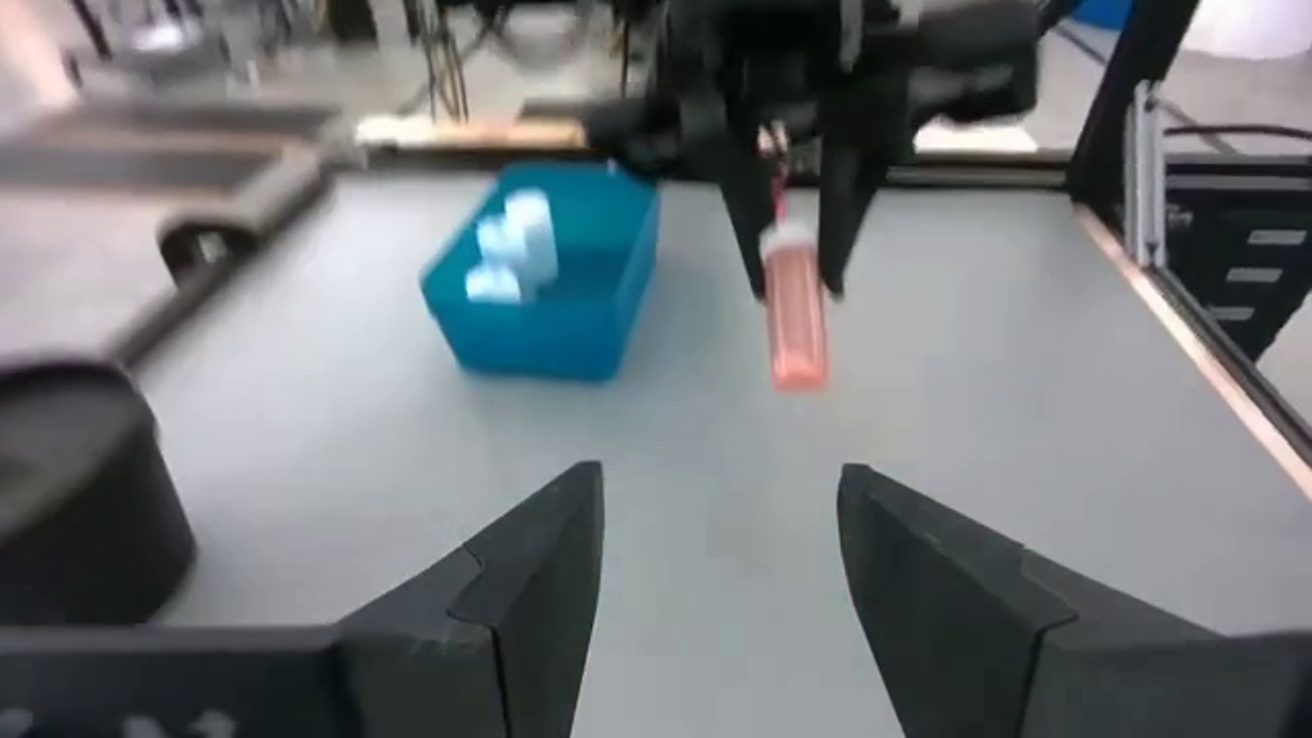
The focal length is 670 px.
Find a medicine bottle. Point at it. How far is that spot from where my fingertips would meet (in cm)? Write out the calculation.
Where the fingertips would meet: pixel (723, 491), depth ~ 11.0 cm
Medicine bottle: pixel (796, 326), depth ~ 25.1 cm
Ahead = object depth - fingertip depth = 25.1 - 11.0 = 14.1 cm
Right of the fingertips ~ 4.1 cm
Down from the fingertips ~ -3.7 cm
Distance = sqrt(ahead**2 + right**2 + down**2) = sqrt(14.1**2 + 4.1**2 + (-3.7)**2) = 15.1 cm
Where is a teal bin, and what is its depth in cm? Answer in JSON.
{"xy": [546, 277], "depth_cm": 50.5}
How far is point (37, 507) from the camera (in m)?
0.238
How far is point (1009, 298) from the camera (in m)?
0.484
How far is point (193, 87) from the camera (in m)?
3.373
